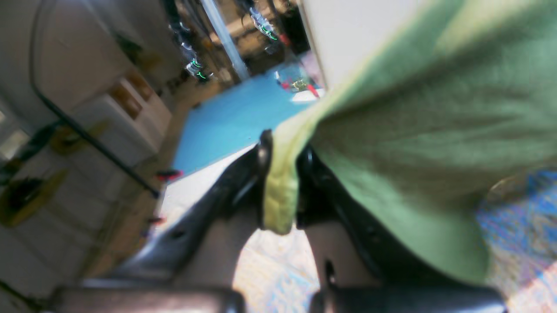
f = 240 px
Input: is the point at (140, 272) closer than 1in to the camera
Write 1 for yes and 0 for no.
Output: 0
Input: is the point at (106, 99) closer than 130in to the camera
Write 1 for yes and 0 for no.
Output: 1
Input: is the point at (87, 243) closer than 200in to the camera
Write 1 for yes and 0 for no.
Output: 1
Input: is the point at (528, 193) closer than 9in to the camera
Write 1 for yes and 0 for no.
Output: 0
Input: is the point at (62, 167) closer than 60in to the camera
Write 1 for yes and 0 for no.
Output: 0
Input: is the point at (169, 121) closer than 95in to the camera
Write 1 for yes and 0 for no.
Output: 0
